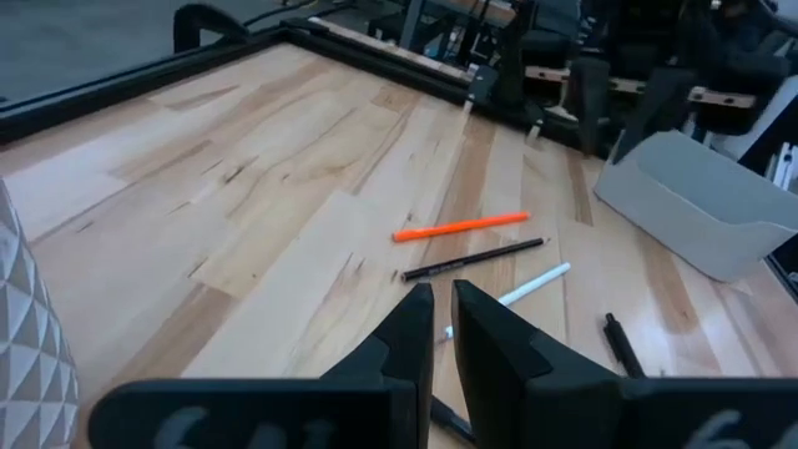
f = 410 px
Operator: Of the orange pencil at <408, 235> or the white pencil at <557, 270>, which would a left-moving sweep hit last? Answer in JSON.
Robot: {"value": "the orange pencil"}
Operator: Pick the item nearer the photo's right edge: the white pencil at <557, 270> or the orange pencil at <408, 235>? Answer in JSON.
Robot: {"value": "the white pencil"}
